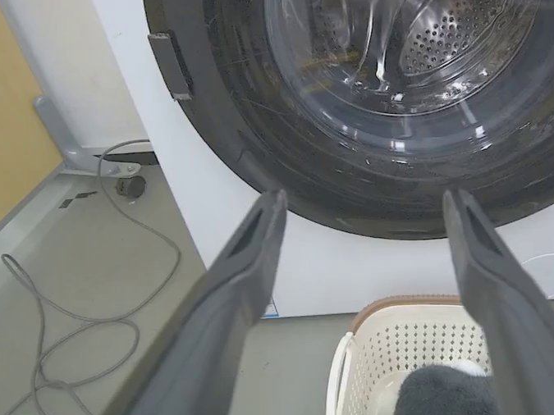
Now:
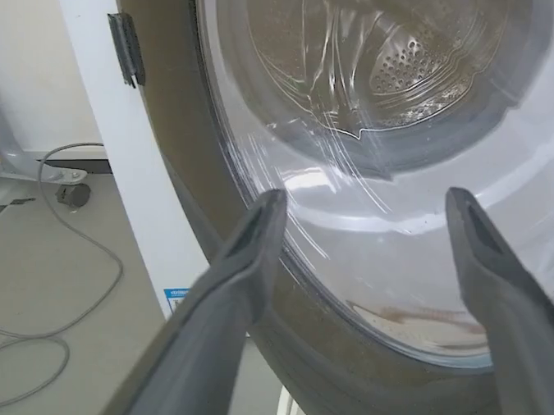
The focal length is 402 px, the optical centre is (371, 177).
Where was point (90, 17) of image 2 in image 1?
[130, 35]
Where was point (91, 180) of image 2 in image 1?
[145, 172]
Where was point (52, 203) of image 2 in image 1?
[112, 196]
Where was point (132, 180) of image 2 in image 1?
[182, 180]
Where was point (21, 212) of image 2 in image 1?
[86, 204]
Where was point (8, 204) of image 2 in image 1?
[73, 198]
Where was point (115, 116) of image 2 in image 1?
[161, 124]
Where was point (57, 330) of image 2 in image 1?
[126, 313]
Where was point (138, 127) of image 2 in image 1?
[183, 132]
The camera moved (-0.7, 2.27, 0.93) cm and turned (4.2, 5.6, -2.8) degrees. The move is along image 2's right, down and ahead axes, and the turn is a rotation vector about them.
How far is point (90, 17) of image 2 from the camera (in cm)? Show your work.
Match in image 1: (130, 35)
Lens distortion: too large to triangulate
Depth by eye: about 34.7 cm
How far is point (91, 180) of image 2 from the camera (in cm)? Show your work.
Match in image 1: (145, 172)
Lens distortion: small
With the camera's turn undone = (145, 172) rotated by (-4.2, -5.6, 2.8) degrees = (90, 189)
Disparity in y = 189 - 180 = 9 px, too small to triangulate
Depth by eye: about 99.4 cm
